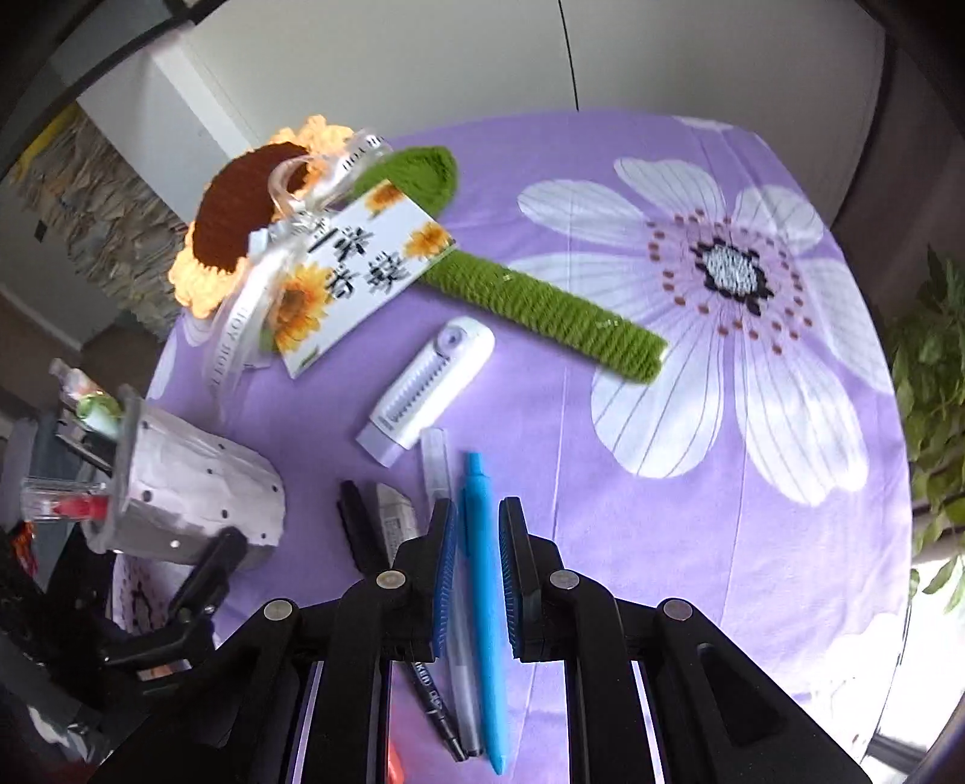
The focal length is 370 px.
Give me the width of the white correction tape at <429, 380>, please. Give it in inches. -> 1.0
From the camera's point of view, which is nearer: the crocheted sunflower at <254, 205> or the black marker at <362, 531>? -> black marker
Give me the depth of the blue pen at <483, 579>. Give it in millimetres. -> 132
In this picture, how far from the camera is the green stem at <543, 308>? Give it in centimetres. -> 15.5
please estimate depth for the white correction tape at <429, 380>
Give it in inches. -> 6.4
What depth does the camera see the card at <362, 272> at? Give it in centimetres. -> 18.0
